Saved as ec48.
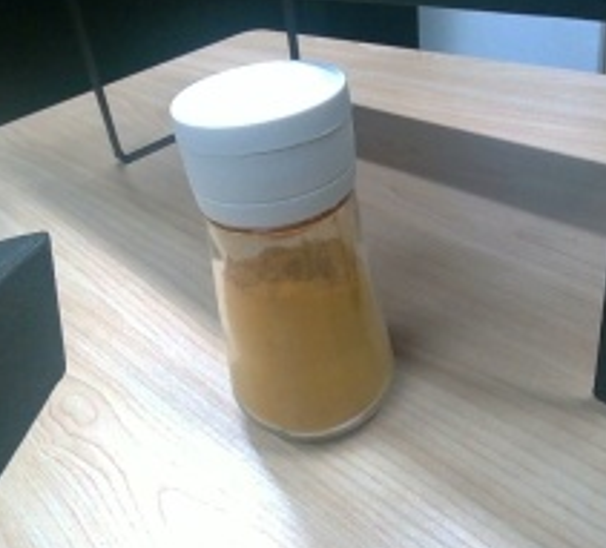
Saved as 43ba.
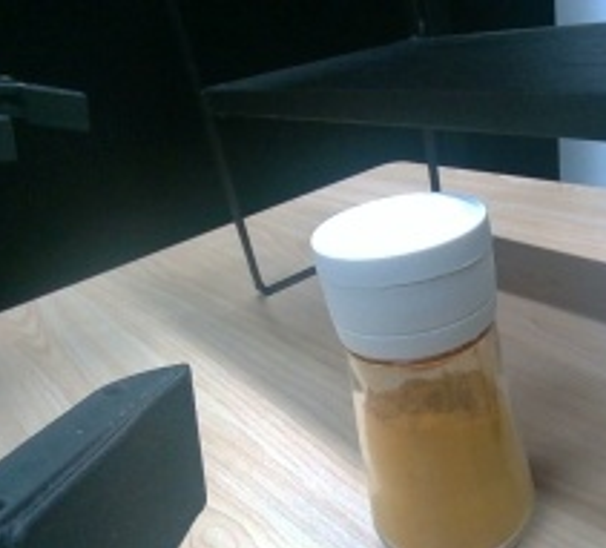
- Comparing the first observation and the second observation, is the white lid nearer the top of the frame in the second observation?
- no
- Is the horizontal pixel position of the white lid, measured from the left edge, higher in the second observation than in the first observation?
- yes
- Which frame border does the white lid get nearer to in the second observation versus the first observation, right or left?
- right
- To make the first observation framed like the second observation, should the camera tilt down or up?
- up
